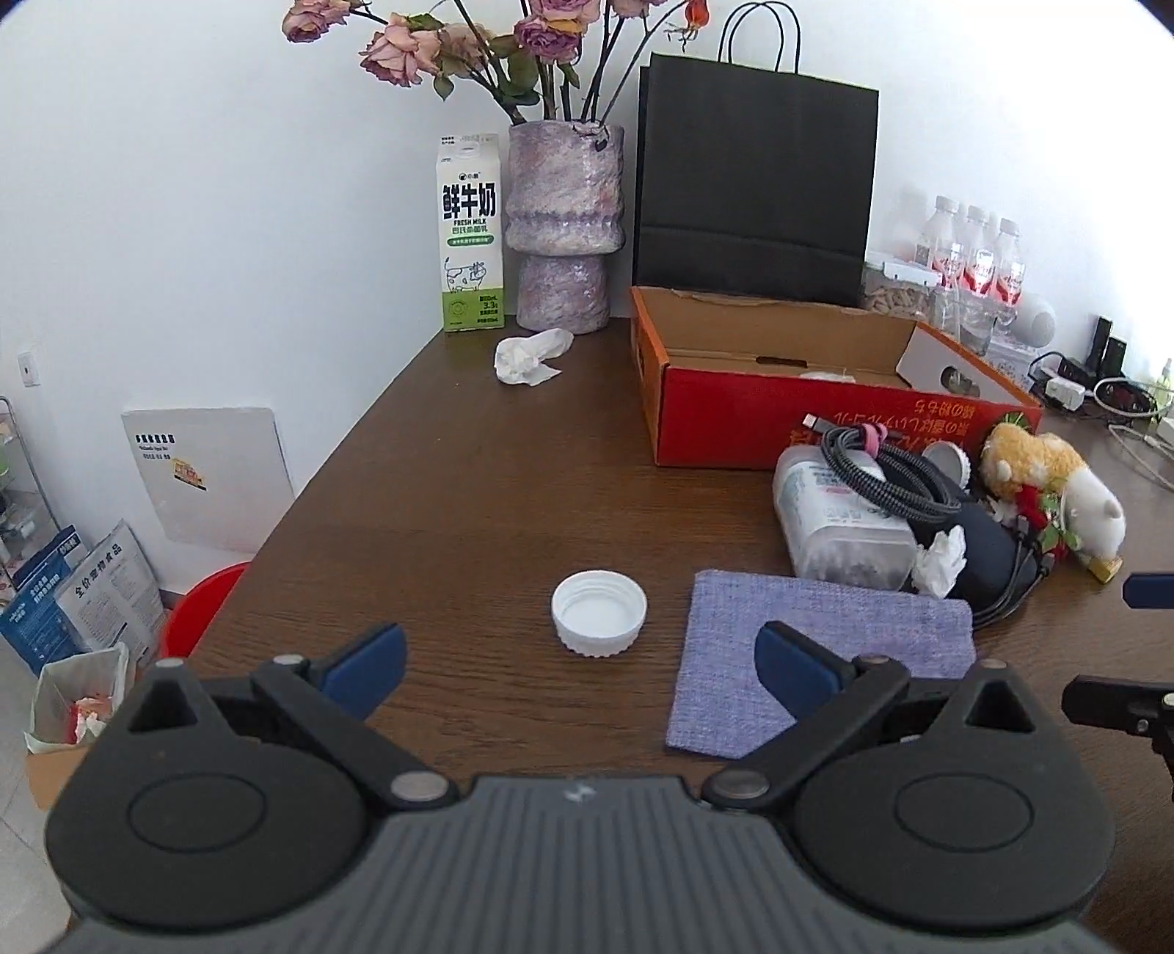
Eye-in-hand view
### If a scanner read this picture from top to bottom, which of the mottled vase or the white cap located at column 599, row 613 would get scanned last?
The white cap

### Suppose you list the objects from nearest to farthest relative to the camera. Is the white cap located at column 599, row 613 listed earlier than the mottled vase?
Yes

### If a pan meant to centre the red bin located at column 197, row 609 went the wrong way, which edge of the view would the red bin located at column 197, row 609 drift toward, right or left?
Left

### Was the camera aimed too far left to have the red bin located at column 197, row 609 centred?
No

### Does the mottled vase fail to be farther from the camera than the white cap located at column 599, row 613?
No

